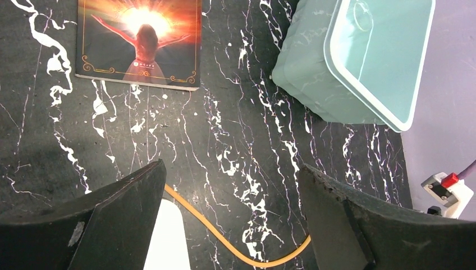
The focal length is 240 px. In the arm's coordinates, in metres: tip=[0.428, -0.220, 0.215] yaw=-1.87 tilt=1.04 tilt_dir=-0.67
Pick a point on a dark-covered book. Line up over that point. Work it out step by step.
Dark-covered book: pixel (139, 36)
Going straight down, the gripper lands at: (152, 158)
Error right in the image ≈ -0.023 m
Error up in the image ≈ 0.151 m
Image right, in the arm's axes = (cos(yaw), sin(yaw)) = (cos(-1.87), sin(-1.87)) = (-0.295, -0.956)
Image up, in the arm's axes = (-sin(yaw), cos(yaw)) = (0.956, -0.295)
Move = error right · image right + error up · image up = -0.023 · (-0.295, -0.956) + 0.151 · (0.956, -0.295) = (0.151, -0.023) m
Goal = tip + move = (0.428, -0.220) + (0.151, -0.023) = (0.579, -0.243) m
Distance to move = √(0.151² + (-0.023)²) = 0.153 m
Lined up before moving (within 0.02 m)? 0.153 ≥ 0.02, so no
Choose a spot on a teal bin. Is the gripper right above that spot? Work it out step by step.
Teal bin: pixel (367, 92)
Going straight down, the gripper lands at: (152, 158)
Error right in the image ≈ 0.236 m
Error up in the image ≈ 0.086 m
Image right, in the arm's axes = (cos(yaw), sin(yaw)) = (cos(-1.87), sin(-1.87)) = (-0.295, -0.956)
Image up, in the arm's axes = (-sin(yaw), cos(yaw)) = (0.956, -0.295)
Move = error right · image right + error up · image up = 0.236 · (-0.295, -0.956) + 0.086 · (0.956, -0.295) = (0.013, -0.251) m
Goal = tip + move = (0.428, -0.220) + (0.013, -0.251) = (0.441, -0.471) m
Distance to move = √(0.013² + (-0.251)²) = 0.251 m
Lined up (within 0.02 m)? 0.251 ≥ 0.02, so no
